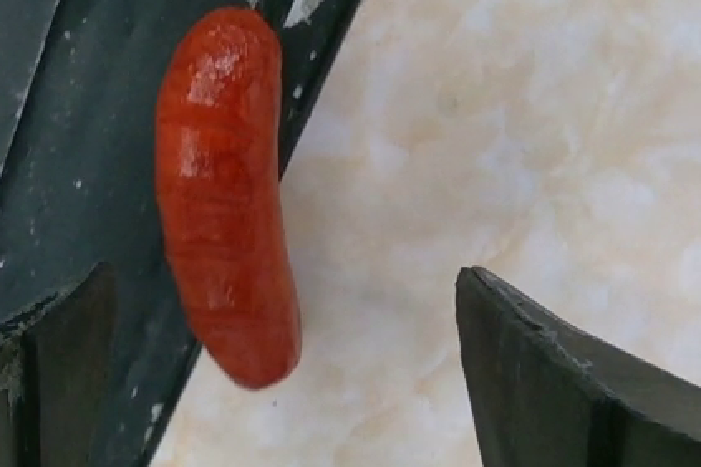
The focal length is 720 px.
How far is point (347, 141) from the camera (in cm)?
18.6
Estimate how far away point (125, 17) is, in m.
0.17
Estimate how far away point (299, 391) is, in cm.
20.8
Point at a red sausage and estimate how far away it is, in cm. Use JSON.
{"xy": [222, 86], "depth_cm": 15.3}
